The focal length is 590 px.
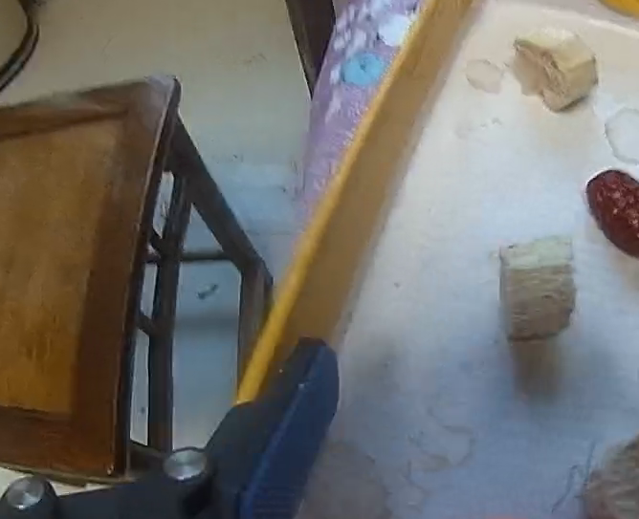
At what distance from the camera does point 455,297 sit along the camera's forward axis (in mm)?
159

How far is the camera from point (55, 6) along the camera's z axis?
1.631 metres

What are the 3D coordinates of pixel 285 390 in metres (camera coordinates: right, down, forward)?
(-0.007, 0.023, 0.103)

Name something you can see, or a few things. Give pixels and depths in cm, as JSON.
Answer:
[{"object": "red date", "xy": [627, 212], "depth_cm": 14.8}, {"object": "wooden chair", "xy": [11, 263], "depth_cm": 56.8}]

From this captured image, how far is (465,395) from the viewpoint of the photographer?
0.482 feet

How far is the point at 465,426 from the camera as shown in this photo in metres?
0.143

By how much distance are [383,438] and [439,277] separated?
4.8 cm

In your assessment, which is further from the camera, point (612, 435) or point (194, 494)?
point (612, 435)

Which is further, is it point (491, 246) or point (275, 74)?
point (275, 74)

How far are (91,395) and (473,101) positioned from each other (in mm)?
429

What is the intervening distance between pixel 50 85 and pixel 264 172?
29.94 inches

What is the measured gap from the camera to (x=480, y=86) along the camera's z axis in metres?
0.191

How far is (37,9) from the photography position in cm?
164.5

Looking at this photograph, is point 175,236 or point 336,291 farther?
point 175,236

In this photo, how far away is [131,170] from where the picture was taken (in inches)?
22.96

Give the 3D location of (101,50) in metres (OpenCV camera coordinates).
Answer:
(-0.626, -0.535, 1.467)

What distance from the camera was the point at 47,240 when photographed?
0.569 m
